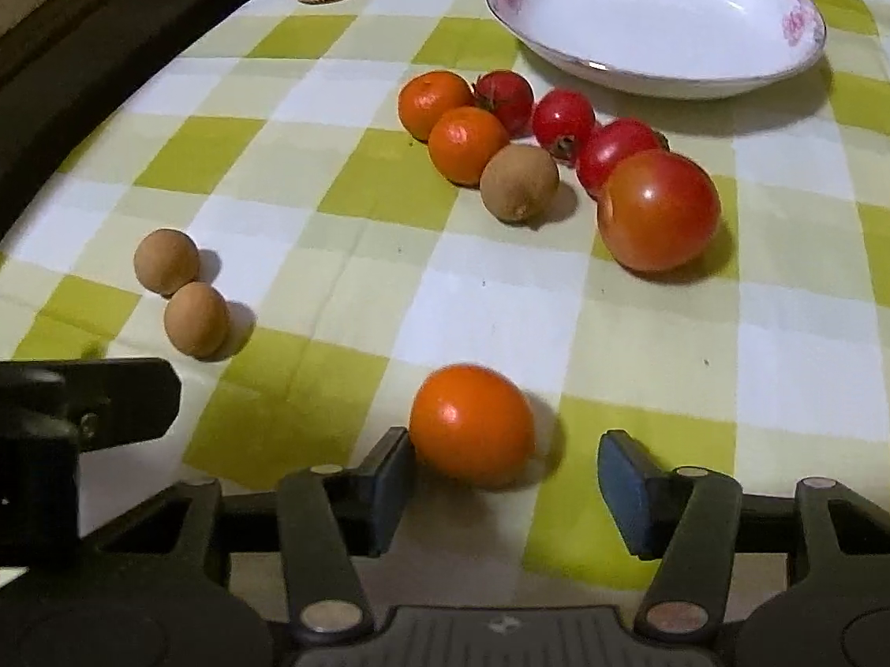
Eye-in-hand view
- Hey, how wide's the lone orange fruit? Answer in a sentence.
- A grasp on the lone orange fruit requires a jaw opening of about 31 mm.
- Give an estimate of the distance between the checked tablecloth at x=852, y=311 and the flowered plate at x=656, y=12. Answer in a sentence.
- The actual distance between the checked tablecloth and the flowered plate is close to 210 mm.
